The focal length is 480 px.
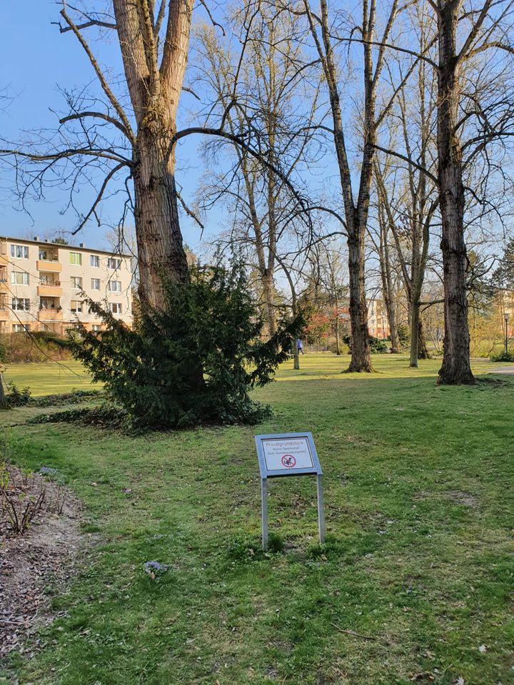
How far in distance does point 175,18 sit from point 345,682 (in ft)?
33.7

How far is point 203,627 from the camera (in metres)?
2.72

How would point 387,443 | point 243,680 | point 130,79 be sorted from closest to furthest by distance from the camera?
1. point 243,680
2. point 387,443
3. point 130,79

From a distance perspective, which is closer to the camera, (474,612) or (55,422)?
(474,612)

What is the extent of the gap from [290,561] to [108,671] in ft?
4.83

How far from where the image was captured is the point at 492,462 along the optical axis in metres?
5.51

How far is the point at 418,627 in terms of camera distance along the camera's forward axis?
2.64 metres

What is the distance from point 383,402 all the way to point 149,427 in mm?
4574

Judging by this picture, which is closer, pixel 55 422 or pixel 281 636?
pixel 281 636

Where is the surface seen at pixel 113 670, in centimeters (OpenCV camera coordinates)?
(-71, 162, 238)

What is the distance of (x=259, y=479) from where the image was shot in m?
5.49

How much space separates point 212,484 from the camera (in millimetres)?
5371

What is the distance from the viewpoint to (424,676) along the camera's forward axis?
228 centimetres

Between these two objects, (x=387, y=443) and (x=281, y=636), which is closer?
(x=281, y=636)

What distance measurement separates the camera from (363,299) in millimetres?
16984

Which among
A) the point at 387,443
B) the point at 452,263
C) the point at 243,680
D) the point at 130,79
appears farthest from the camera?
the point at 452,263

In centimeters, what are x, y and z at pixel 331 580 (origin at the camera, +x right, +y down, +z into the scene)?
(49, 157, 318)

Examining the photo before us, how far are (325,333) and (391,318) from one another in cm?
1231

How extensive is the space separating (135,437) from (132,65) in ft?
21.6

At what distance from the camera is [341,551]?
11.8 feet

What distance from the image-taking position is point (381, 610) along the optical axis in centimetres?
280

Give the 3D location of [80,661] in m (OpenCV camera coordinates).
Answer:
(-0.90, 1.62, 2.45)

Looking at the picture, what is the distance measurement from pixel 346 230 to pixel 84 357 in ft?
38.0
